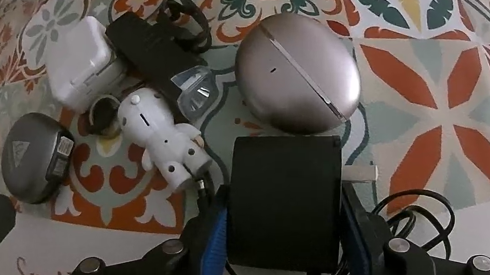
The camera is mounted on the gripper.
Width-wise, the black power adapter located at 284,198 comes in at 4.0cm.
Measured from the camera, the black power adapter located at 284,198 is 10.0cm away.
